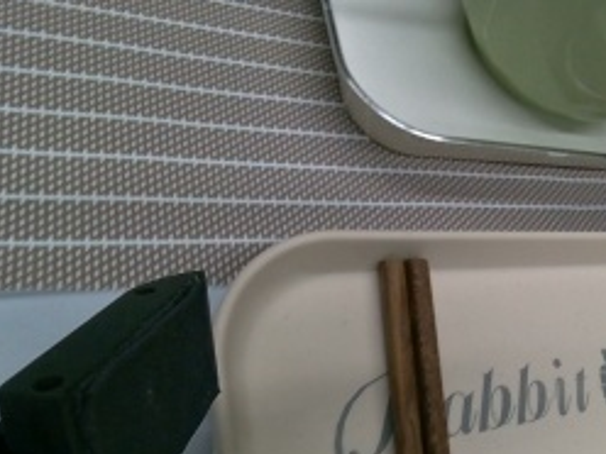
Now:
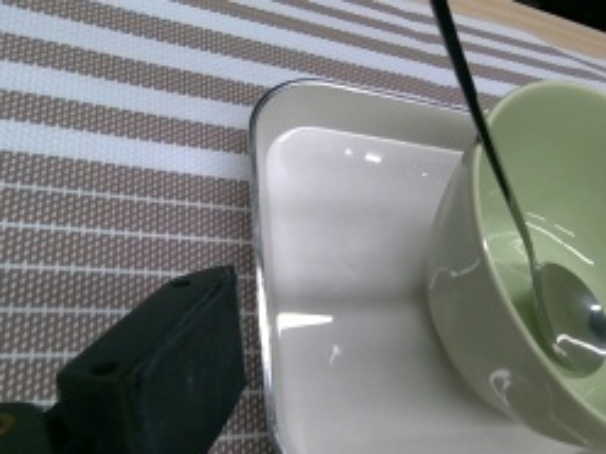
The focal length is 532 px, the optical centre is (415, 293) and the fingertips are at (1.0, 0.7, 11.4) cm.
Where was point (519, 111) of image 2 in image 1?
out of view
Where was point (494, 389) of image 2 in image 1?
[544, 68]
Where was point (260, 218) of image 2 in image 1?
out of view
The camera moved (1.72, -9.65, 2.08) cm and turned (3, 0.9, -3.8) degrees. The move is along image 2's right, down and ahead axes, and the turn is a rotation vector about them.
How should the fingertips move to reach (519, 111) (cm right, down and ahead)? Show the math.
Match in image 1: out of view, so can't triangulate
Depth by eye: about 16.6 cm
Right of the camera = (x - centre x) * depth / focal length = (519 - 415) * 16.6 / 532 = 3.2 cm
Down from the camera = (y - centre y) * depth / focal length = (111 - 293) * 16.6 / 532 = -5.7 cm
Offset = (right, down, depth) - fingertips = (3.2, -5.7, 16.6) - (1.0, 0.7, 11.4) = (2.2, -6.4, 5.2) cm
Is that point where the fingertips would close? no
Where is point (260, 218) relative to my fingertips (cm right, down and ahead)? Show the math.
Match in image 1: out of view, so can't triangulate
Depth by eye: about 16.6 cm
Right of the camera = (x - centre x) * depth / focal length = (260 - 415) * 16.6 / 532 = -4.8 cm
Down from the camera = (y - centre y) * depth / focal length = (218 - 293) * 16.6 / 532 = -2.3 cm
Offset = (right, down, depth) - fingertips = (-4.8, -2.3, 16.6) - (1.0, 0.7, 11.4) = (-5.8, -3.0, 5.2) cm
Is that point where the fingertips would close? no
